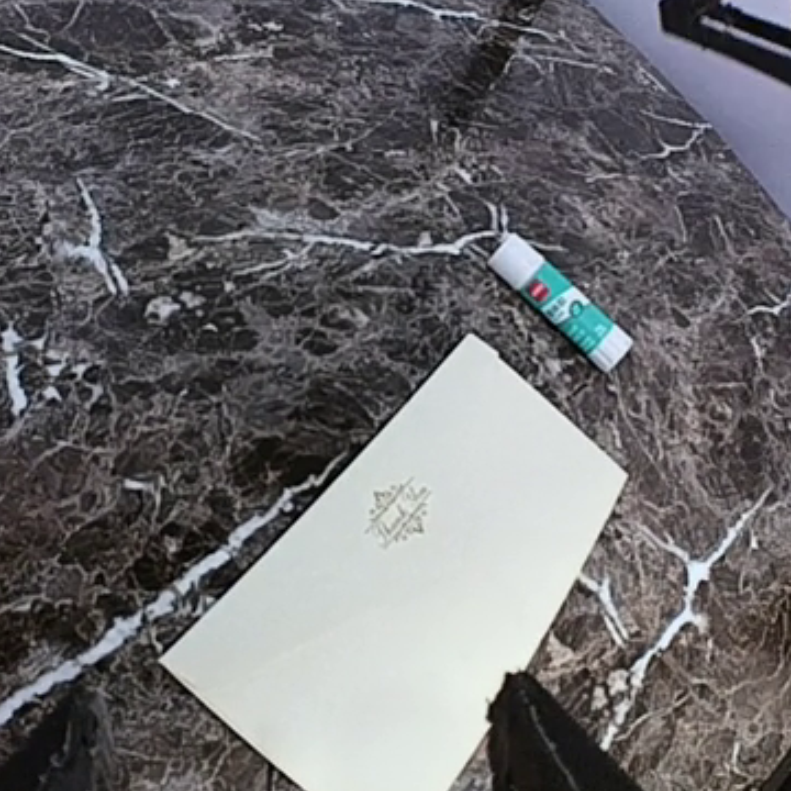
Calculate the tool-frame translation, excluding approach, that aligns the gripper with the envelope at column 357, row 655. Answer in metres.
right 0.022, then down 0.128
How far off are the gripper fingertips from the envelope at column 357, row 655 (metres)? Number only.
0.177
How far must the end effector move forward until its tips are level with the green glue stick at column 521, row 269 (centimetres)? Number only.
30.5
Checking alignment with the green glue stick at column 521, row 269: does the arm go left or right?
right
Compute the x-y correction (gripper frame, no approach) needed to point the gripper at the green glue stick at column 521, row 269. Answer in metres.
right 0.121, then down 0.048
